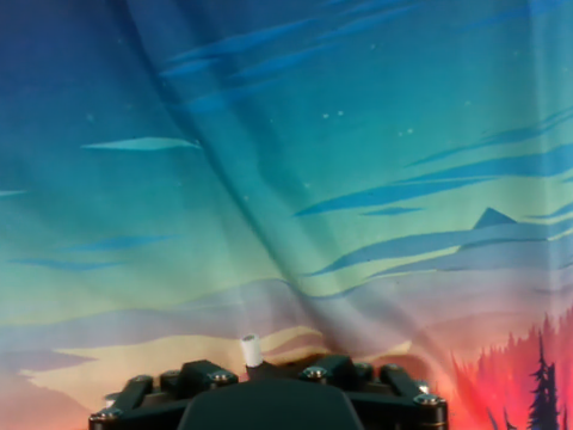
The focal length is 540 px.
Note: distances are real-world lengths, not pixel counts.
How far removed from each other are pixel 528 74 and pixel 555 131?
39 millimetres

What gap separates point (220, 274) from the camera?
12.69 inches

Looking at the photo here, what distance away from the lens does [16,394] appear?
0.328m

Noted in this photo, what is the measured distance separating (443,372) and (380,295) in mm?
74

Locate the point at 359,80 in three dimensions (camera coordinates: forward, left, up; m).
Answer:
(0.301, -0.041, 0.074)

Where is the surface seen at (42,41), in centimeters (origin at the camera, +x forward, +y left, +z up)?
(27.4, 12.4, 8.9)

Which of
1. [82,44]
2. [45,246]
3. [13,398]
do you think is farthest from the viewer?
[13,398]

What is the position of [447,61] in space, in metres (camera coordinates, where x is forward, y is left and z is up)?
(0.304, -0.089, 0.085)

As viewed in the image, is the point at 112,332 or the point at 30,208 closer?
the point at 30,208

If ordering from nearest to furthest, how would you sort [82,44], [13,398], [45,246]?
[82,44], [45,246], [13,398]

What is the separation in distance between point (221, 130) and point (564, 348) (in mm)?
271

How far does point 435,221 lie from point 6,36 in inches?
10.14

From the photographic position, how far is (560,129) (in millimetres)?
324

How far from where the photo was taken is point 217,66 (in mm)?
288

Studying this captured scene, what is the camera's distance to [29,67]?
0.277 metres

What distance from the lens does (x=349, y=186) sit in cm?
31.8

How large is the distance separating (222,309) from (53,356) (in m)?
0.106

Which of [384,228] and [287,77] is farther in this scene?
[384,228]

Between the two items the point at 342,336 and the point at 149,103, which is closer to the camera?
the point at 149,103

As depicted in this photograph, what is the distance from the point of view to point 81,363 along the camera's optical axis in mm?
328

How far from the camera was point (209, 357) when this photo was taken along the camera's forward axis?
337 mm

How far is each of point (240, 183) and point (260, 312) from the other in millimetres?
83

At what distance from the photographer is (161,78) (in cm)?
28.6
